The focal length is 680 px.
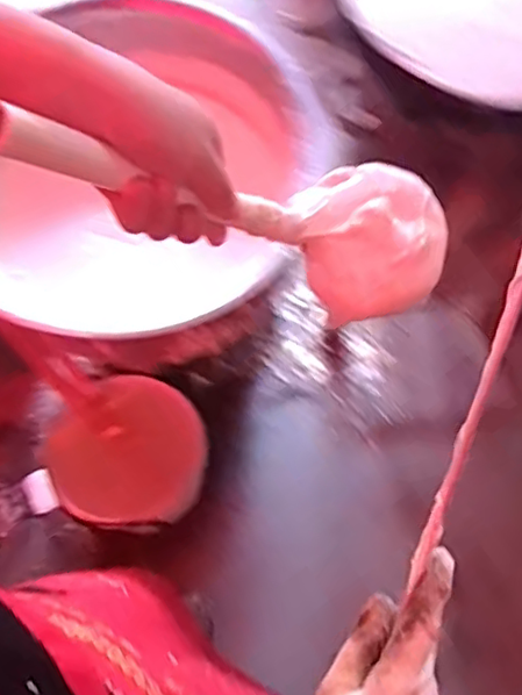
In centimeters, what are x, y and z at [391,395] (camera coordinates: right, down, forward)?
(28.8, 10.4, 152.2)

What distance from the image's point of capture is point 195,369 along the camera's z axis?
1.35 m

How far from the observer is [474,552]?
1.47 meters

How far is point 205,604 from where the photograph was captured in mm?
1331

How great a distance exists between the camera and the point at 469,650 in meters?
1.40

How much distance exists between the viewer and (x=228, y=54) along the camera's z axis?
3.496ft

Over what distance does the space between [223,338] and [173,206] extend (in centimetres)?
62.8

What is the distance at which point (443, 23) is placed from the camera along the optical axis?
2.647 feet

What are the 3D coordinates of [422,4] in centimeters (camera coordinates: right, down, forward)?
(19.9, -42.5, 82.4)

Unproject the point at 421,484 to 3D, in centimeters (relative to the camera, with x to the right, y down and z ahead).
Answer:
(34.6, 29.2, 149.6)

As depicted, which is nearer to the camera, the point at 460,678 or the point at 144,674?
the point at 144,674

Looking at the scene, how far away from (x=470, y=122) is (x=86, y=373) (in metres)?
0.77

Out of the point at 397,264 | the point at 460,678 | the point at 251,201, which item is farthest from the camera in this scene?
the point at 460,678

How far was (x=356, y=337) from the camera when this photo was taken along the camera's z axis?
153.3 centimetres

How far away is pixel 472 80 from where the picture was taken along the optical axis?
78.7cm

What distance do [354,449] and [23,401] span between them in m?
0.73

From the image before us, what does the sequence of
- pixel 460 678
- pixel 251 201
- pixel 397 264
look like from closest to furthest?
1. pixel 251 201
2. pixel 397 264
3. pixel 460 678

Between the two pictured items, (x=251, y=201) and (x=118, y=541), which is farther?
(x=118, y=541)

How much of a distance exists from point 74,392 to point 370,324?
663 mm

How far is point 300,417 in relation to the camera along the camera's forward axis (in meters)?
1.56

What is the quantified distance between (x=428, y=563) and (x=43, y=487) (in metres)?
1.17

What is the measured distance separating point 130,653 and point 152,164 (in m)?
0.35
